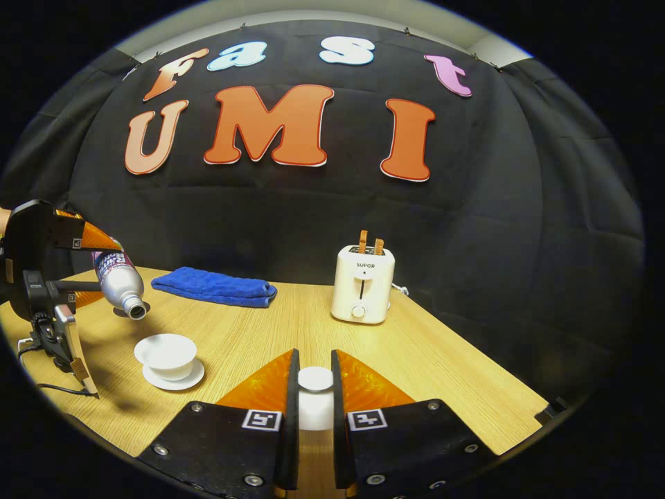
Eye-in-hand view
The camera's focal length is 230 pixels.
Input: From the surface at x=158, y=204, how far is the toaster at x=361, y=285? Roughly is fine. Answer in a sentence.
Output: The 3D distance between the surface at x=158, y=204 and the toaster at x=361, y=285 comes to 71 centimeters.
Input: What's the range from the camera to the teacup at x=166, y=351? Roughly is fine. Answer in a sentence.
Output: The distance from the camera to the teacup at x=166, y=351 comes out to 19 centimeters.
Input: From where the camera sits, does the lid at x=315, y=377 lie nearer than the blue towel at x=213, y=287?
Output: yes
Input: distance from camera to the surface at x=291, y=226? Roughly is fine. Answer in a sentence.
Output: In this image, the depth of the surface at x=291, y=226 is roughly 63 centimeters.
